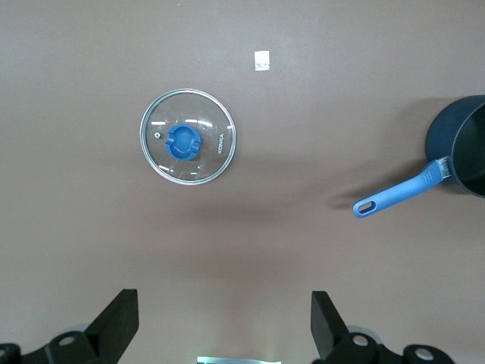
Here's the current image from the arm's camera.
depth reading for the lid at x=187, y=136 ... 48.2 cm
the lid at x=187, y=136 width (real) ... 16.8 cm
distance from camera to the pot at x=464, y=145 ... 52.4 cm
